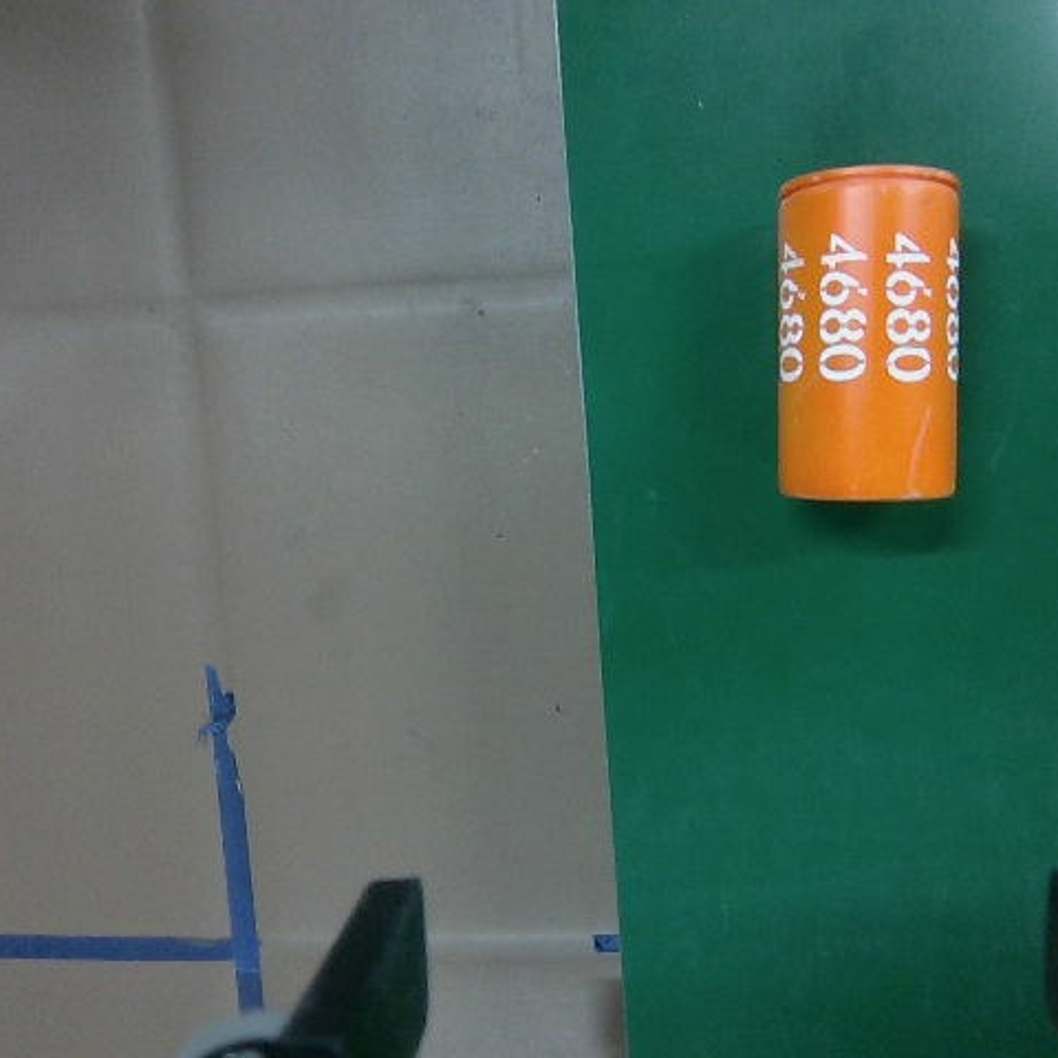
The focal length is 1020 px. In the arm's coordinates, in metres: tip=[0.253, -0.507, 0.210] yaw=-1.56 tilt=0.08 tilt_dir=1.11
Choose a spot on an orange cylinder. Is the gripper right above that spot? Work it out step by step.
Orange cylinder: at (867, 232)
Going straight down, the gripper lands at: (730, 701)
Gap right in the picture ≈ 0.035 m
Gap up in the picture ≈ 0.126 m
Picture right, in the arm's axes = (cos(yaw), sin(yaw)) = (cos(-1.56), sin(-1.56)) = (0.011, -1.000)
Picture up, in the arm's axes = (-sin(yaw), cos(yaw)) = (1.000, 0.011)
Move = gap right × picture right + gap up × picture up = 0.035 × (0.011, -1.000) + 0.126 × (1.000, 0.011) = (0.126, -0.034) m
New position = tip + move = (0.253, -0.507) + (0.126, -0.034) = (0.379, -0.541) m
Length of the move = √(0.126² + (-0.034)²) = 0.131 m
Lined up (within 0.02 m)? 0.131 ≥ 0.02, so no
